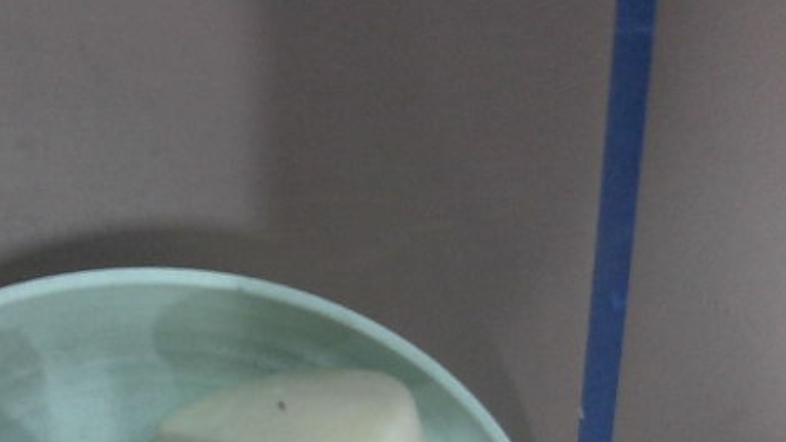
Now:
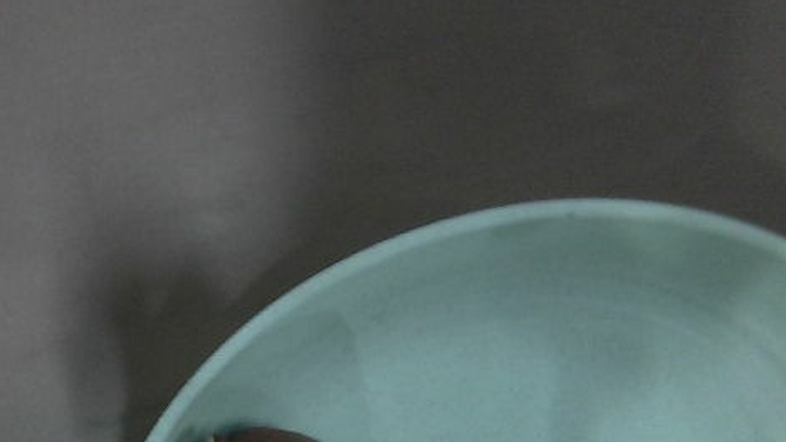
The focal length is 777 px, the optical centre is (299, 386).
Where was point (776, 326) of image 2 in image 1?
[429, 433]
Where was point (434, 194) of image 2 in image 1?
[147, 244]
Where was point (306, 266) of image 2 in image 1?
[10, 284]
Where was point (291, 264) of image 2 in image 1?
out of view
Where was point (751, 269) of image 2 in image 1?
[406, 377]
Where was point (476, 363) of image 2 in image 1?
[162, 413]
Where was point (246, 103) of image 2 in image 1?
out of view
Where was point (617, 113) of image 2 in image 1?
[324, 213]
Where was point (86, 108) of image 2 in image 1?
out of view
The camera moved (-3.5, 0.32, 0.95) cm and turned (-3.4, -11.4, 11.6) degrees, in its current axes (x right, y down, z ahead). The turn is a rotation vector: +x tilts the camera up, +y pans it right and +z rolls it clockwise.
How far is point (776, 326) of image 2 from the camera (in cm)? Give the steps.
Match in image 1: (429, 433)
Lens distortion: small
With the camera's turn undone = (429, 433) rotated by (3.4, 11.4, -11.6) degrees = (597, 344)
Parallax in x = 597 − 776 = -179 px
Pixels from centre = 597 − 299 = 298 px
Depth = (focal length × move right − pixels from centre × move ahead) ÷ parallax = (777 × (-3.5) − 298 × 0.95) ÷ (-179) = (-2719.5 − 283.1) ÷ (-179) = -3002.6 ÷ (-179) = 16.8 cm
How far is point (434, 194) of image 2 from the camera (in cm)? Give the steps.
Match in image 1: (147, 244)
Lens distortion: small
With the camera's turn undone = (147, 244) rotated by (3.4, 11.4, -11.6) degrees = (272, 217)
Parallax in x = 272 − 434 = -162 px
Pixels from centre = 272 − 299 = -27 px
Depth = (focal length × move right − pixels from centre × move ahead) ÷ parallax = (777 × (-3.5) − (-27) × 0.95) ÷ (-162) = (-2719.5 − (-25.65)) ÷ (-162) = -2693.85 ÷ (-162) = 16.6 cm
